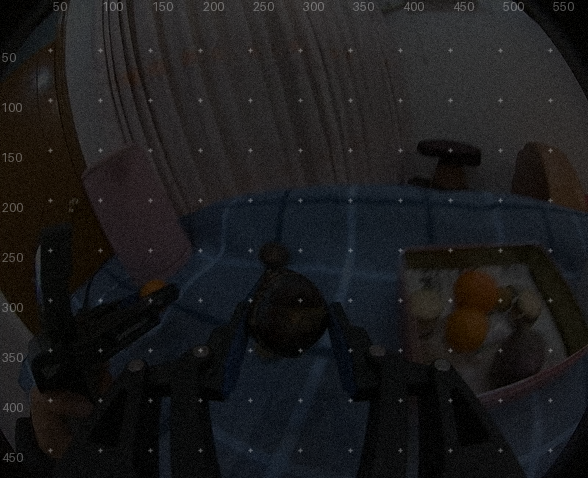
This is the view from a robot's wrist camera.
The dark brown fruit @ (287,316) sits 4 in from the camera.
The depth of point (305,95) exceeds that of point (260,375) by 34 in.
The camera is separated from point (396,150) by 71 in.
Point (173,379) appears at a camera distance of 2 in.
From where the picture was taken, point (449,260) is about 7 in away.
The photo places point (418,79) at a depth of 58 in.
